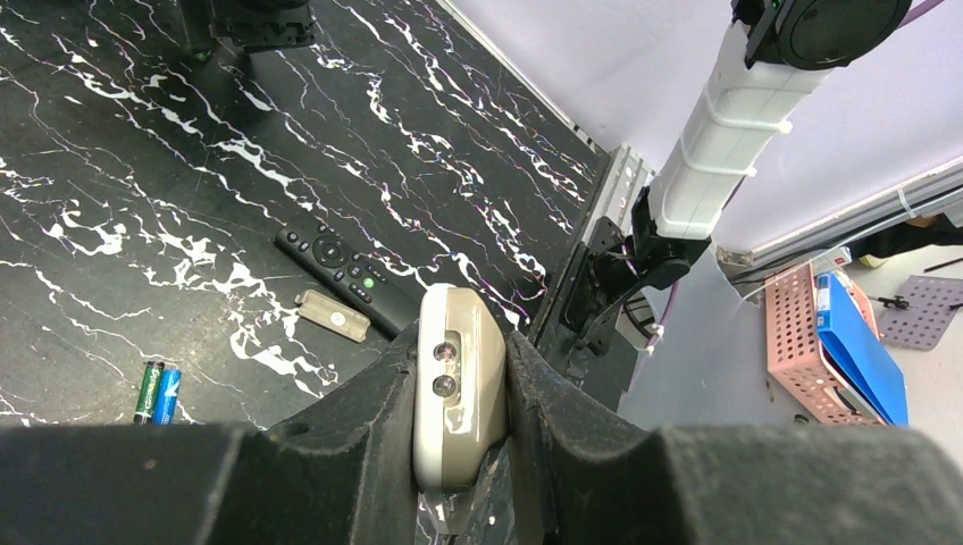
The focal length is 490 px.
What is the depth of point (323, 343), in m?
0.382
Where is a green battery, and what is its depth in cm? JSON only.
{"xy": [155, 366], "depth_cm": 30.7}
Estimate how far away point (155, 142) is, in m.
0.372
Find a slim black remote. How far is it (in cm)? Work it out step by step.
Position in the image: (309, 241)
Edge pixels: (334, 291), (362, 257)
Size in pixels = sqrt((362 - 334)^2 + (291 - 257)^2) = 44 px
Real size ≈ 3.8 cm
Depth = focal length * real size / size in pixels = 490 * 3.8 / 44 = 42.3 cm
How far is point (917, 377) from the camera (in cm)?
226.5
